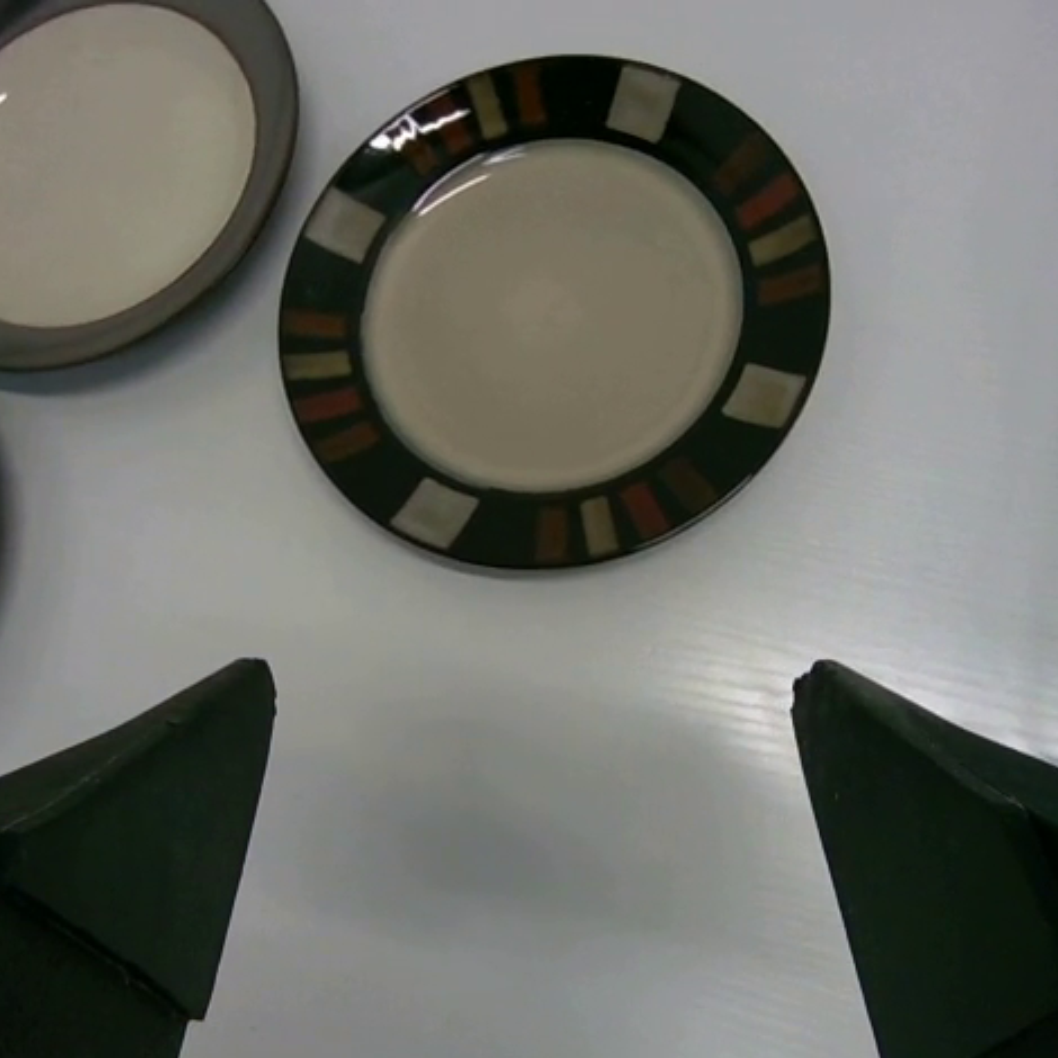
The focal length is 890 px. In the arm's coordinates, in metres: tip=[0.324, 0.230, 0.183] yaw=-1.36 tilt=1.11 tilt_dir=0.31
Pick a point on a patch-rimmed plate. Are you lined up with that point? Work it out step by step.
Patch-rimmed plate: at (554, 305)
Spot straight below the gripper: (629, 729)
Gap right in the image ≈ -0.025 m
Gap up in the image ≈ 0.174 m
Image right, in the arm's axes = (cos(yaw), sin(yaw)) = (cos(-1.36), sin(-1.36)) = (0.209, -0.978)
Image up, in the arm's axes = (-sin(yaw), cos(yaw)) = (0.978, 0.209)
Move = gap right × image right + gap up × image up = -0.025 × (0.209, -0.978) + 0.174 × (0.978, 0.209) = (0.165, 0.061) m
New position = tip + move = (0.324, 0.230) + (0.165, 0.061) = (0.489, 0.291) m
Distance to move = √(0.165² + 0.061²) = 0.176 m
Lined up (within 0.02 m)? 0.176 ≥ 0.02, so no
